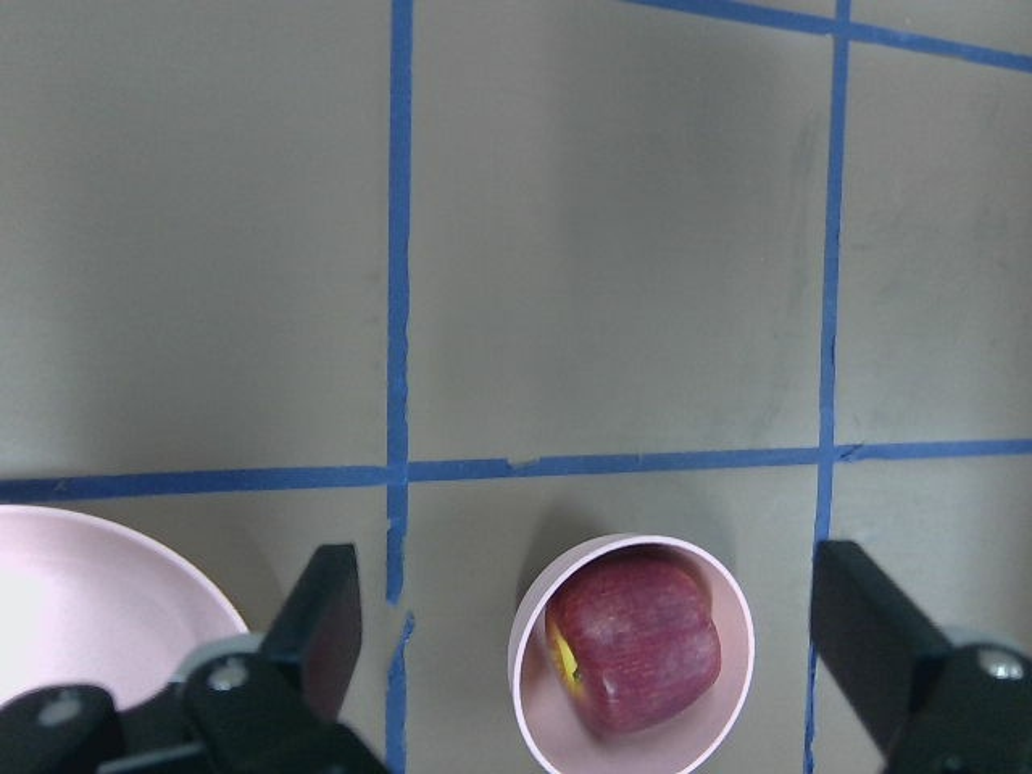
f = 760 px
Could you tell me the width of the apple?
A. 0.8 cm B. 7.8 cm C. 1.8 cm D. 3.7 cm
B
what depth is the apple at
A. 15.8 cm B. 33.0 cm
B
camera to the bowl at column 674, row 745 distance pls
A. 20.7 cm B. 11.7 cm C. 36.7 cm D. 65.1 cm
C
